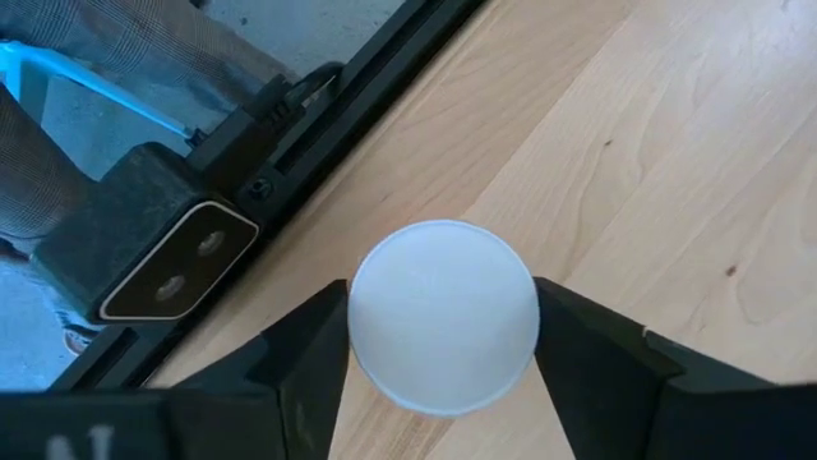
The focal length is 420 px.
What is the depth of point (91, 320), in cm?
11.1
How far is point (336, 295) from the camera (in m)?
0.092
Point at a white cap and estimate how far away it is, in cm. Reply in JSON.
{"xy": [443, 304], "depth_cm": 9.4}
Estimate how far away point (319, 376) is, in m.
0.072
